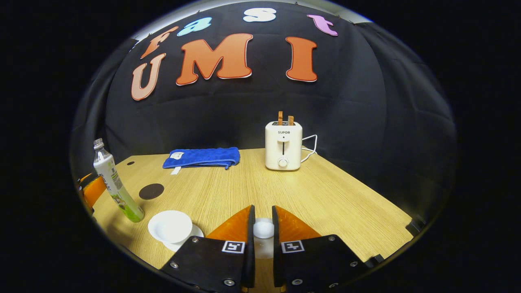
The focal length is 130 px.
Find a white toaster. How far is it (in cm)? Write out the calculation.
Position in the image: (283, 138)
Edge pixels: (265, 145), (301, 145)
Size in the image = 301 - 265 = 36 px
Physical size ≈ 12.2 cm
Depth = focal length × physical size / size in the image = 130 × 12.2 / 36 = 44.1 cm
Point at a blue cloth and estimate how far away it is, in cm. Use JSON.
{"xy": [220, 157], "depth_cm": 54.3}
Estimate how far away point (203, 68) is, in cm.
48.2
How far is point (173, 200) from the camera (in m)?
0.27
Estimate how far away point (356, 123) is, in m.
0.53
